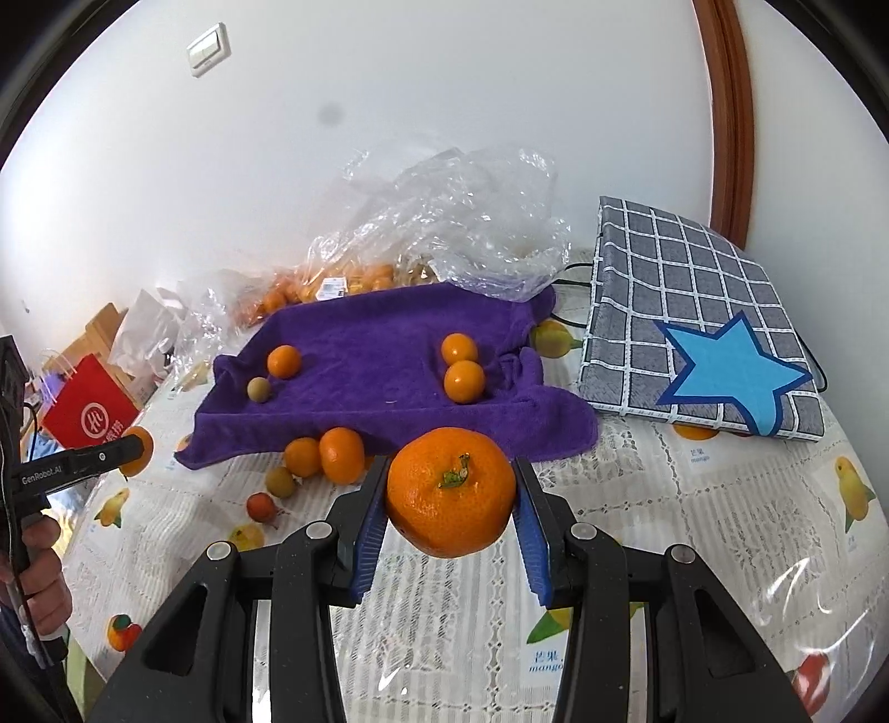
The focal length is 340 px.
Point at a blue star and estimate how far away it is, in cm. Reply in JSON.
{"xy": [717, 356], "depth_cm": 23.5}
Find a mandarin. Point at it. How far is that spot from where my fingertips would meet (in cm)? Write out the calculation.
Where the fingertips would meet: pixel (454, 473), depth ~ 12.9 cm
Mandarin: pixel (450, 491), depth ~ 9.3 cm
Ahead = object depth - fingertip depth = 9.3 - 12.9 = -3.6 cm
Right of the fingertips ~ -0.1 cm
Down from the fingertips ~ -0.5 cm
Total distance = sqrt(ahead**2 + right**2 + down**2) = sqrt((-3.6)**2 + (-0.1)**2 + (-0.5)**2) = 3.6 cm
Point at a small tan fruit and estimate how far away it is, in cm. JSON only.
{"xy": [281, 481], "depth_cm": 23.1}
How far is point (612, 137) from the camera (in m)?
0.374
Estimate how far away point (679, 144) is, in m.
0.352
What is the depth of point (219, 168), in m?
0.430
